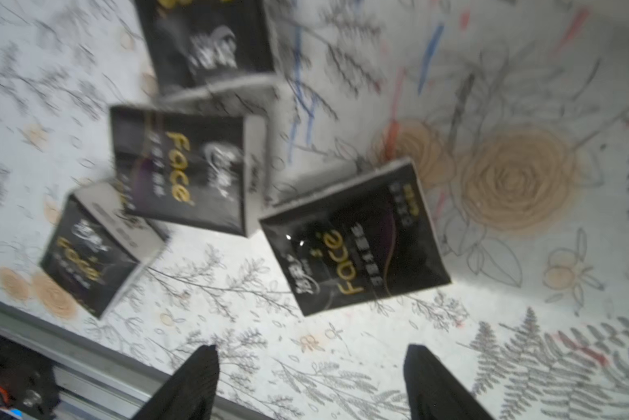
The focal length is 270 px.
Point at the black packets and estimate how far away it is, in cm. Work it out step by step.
Location: (355, 235)
Edge pixels: (279, 267), (430, 220)
Span in pixels = sqrt((430 - 279)**2 + (267 - 220)**2) = 158 px
True span ~ 6.1 cm
Distance from the camera = focal length * true span / span in pixels = 270 * 6.1 / 158 = 10.4 cm
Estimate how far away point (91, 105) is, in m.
0.139
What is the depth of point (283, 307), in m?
0.150
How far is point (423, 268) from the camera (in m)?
0.099
